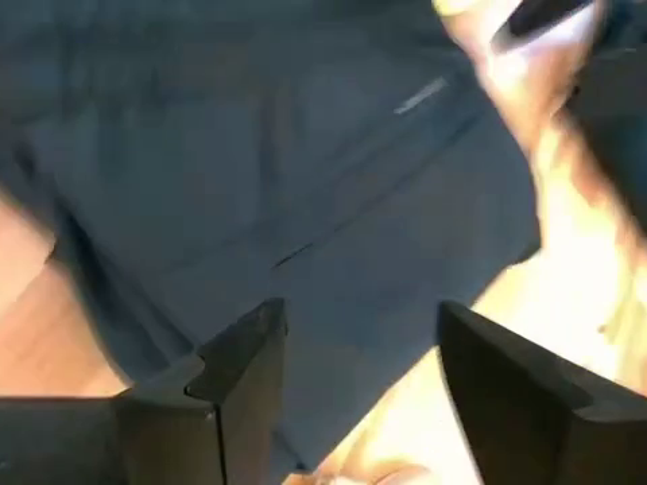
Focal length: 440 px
What's the range from the camera to point (x=3, y=196) (centimeters)? Answer in JSON.
Answer:
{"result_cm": 16.8}
Is it point (x=619, y=77) or point (x=550, y=204) that's farther from the camera? Answer in JSON.
Answer:
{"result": "point (x=550, y=204)"}
How far does the camera sit from point (x=370, y=58) (centimeters)? Answer in JSON.
Answer:
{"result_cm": 21.3}
Is point (x=489, y=334) further away from the camera than point (x=413, y=330)? Answer in JSON.
Answer:
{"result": false}
